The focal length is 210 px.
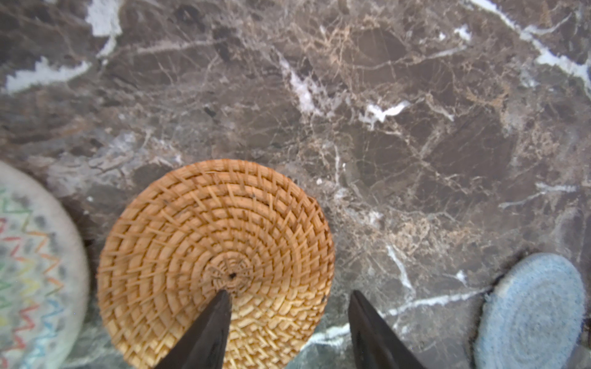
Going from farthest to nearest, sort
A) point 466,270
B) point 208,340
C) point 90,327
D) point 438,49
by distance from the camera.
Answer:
point 466,270 → point 438,49 → point 90,327 → point 208,340

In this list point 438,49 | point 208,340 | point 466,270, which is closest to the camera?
point 208,340

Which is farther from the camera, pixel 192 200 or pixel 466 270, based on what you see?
pixel 466 270

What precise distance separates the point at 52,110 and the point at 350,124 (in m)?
0.129

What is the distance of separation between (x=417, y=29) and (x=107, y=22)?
0.494 ft

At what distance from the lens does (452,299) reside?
0.140 meters

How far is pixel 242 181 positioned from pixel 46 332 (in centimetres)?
9.4

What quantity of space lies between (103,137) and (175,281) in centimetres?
6.4

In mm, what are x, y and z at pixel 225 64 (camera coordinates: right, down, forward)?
(-28, -51, 94)

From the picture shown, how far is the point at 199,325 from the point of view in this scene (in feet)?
0.238

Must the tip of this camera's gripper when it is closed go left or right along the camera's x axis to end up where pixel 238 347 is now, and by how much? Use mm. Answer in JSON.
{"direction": "left", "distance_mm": 23}

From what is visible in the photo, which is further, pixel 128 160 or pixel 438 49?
pixel 438 49

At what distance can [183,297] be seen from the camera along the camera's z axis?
93mm

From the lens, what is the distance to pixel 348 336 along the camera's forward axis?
0.122 m

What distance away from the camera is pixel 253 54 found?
97mm

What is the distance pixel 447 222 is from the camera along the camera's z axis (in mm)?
133

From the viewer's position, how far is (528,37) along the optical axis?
136 millimetres

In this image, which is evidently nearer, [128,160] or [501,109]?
[128,160]

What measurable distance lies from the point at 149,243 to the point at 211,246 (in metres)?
0.025

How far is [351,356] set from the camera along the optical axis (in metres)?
0.124

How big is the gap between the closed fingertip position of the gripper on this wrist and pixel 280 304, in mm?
10

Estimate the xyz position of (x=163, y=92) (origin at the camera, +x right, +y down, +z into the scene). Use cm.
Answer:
(-5.3, -3.7, 8.9)

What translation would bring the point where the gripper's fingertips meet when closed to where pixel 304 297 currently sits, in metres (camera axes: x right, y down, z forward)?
(0.009, 0.003, 0.010)

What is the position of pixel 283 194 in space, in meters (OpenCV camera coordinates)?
(-0.002, 0.004, 0.096)

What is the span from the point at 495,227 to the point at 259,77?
0.181m

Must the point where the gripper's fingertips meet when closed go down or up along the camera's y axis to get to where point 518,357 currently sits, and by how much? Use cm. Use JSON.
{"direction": "down", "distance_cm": 6.9}

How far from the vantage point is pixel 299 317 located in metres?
0.105
